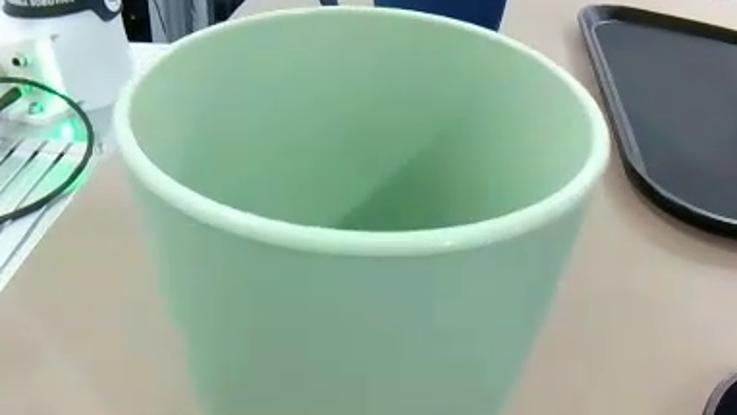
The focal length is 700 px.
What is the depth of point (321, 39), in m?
0.153
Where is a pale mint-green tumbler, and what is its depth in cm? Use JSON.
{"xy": [363, 178], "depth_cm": 17.6}
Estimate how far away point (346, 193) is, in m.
0.178
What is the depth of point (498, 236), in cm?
9.0
